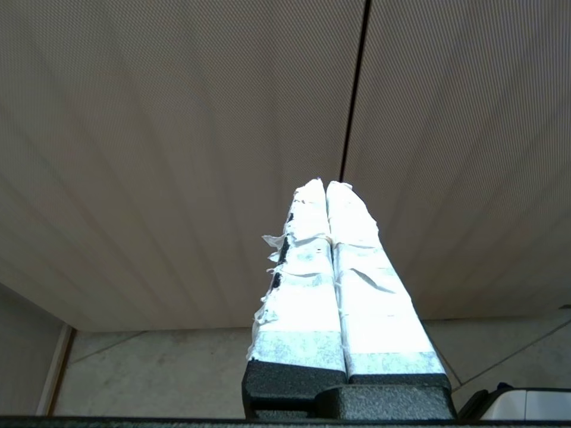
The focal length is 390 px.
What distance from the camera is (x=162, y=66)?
0.23 m

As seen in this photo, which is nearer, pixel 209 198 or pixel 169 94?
pixel 169 94

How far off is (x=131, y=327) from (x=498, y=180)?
0.59 meters

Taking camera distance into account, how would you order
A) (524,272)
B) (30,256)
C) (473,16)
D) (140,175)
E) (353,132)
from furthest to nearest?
(524,272)
(30,256)
(140,175)
(353,132)
(473,16)

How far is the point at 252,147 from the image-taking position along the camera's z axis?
289 mm

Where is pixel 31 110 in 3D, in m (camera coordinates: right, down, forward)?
(-0.166, -0.068, 0.254)

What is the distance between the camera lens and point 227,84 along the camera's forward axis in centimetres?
23.9

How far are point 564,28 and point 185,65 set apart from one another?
217mm

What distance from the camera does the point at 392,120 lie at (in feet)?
0.88

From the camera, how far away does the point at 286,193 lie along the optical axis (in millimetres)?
340

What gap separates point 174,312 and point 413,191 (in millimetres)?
416

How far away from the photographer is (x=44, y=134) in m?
0.27

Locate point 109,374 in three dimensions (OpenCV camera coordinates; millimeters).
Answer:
(-306, 280, 669)

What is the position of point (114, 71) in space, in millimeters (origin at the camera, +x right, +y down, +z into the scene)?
(-101, -85, 231)

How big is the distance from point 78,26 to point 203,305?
0.43 m

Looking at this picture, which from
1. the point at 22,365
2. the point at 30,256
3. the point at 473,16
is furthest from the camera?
the point at 22,365

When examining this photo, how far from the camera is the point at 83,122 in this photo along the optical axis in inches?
10.38

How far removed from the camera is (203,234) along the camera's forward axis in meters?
0.40

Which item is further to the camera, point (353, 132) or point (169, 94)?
point (353, 132)

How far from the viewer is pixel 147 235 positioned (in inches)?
15.54

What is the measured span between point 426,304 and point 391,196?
0.33m

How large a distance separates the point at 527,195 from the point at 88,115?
372 millimetres
